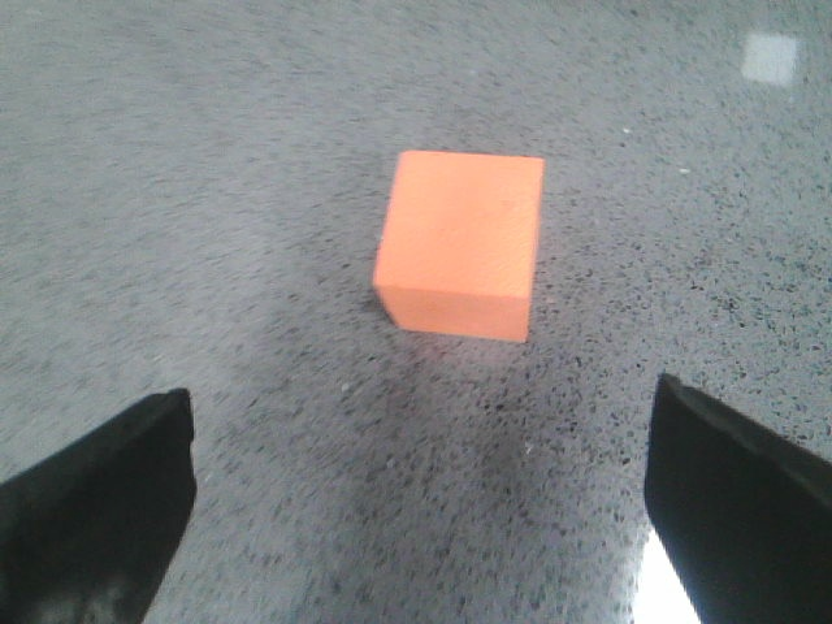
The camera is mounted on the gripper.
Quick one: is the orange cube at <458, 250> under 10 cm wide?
Yes.
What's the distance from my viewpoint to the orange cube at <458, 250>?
245 mm.
